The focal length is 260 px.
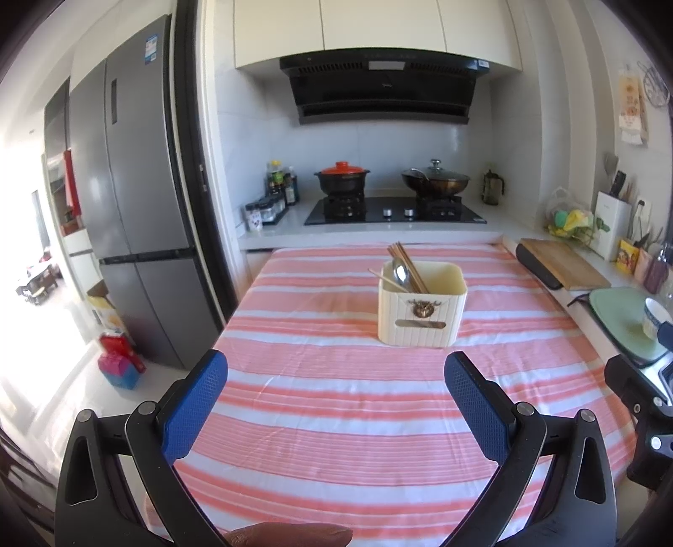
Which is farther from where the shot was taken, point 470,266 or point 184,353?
point 184,353

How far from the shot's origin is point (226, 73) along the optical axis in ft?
2.321

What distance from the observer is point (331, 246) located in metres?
0.921

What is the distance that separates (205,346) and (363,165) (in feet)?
4.175

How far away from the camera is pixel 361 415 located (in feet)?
1.188

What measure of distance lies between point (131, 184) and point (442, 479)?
132.9 centimetres

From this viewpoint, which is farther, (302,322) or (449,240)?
(449,240)

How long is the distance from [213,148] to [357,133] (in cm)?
79.7

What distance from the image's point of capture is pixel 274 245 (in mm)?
949

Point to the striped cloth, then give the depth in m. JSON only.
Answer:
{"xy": [337, 421], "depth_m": 0.357}

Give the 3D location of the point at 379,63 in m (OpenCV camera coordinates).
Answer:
(0.189, -0.899, 0.799)

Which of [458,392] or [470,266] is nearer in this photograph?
[458,392]

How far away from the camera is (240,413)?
370 mm

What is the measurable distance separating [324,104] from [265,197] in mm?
546

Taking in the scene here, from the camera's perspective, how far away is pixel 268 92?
44.50 inches

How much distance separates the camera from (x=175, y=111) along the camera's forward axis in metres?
0.635

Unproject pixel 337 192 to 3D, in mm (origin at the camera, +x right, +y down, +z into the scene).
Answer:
(16, -372, 1086)

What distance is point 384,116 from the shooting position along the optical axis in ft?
3.595
